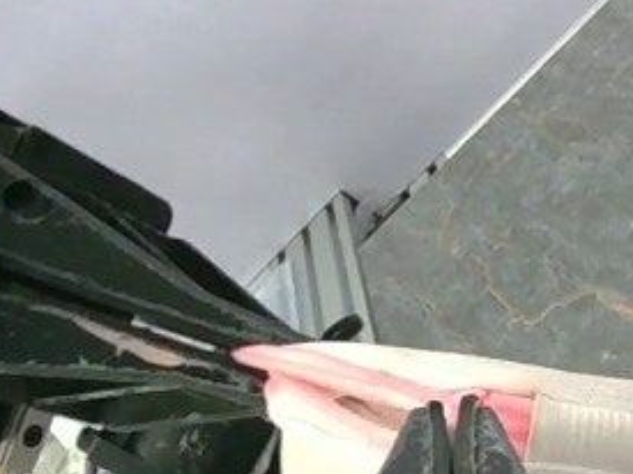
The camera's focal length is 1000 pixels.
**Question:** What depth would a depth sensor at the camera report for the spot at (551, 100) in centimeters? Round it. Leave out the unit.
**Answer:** 65

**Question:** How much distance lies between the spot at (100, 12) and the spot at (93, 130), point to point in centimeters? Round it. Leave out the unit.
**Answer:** 9

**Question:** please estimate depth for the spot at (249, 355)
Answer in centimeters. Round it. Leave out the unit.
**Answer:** 21

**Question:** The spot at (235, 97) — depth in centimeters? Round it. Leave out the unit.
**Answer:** 77

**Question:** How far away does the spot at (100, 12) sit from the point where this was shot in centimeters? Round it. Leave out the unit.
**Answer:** 73

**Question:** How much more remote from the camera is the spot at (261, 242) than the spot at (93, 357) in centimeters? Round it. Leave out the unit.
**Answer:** 63

